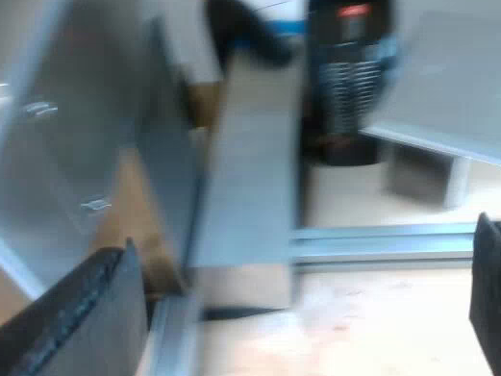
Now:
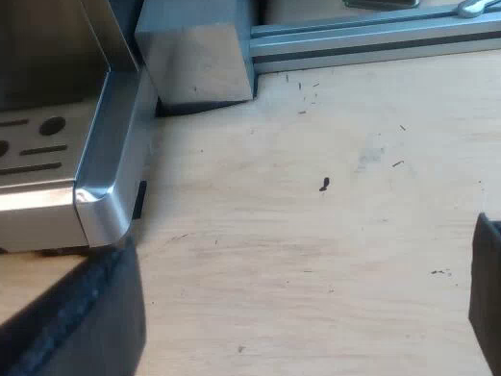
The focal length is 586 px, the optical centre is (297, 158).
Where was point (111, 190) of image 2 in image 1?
out of view
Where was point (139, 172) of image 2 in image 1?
out of view
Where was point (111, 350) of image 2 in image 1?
on the gripper
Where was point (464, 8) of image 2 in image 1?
out of view
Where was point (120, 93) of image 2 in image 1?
[171, 323]
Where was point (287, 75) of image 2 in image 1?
[324, 277]
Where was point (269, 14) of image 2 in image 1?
[306, 195]
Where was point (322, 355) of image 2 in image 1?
out of view
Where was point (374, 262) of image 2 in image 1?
out of view
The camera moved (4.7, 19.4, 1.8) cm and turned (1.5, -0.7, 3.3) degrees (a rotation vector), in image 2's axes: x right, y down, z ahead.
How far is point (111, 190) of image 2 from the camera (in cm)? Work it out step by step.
In image 1: out of view, so can't triangulate
Estimated depth ≈ 38.0 cm
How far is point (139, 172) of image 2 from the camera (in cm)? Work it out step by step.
In image 1: out of view, so can't triangulate
Estimated depth ≈ 42.7 cm
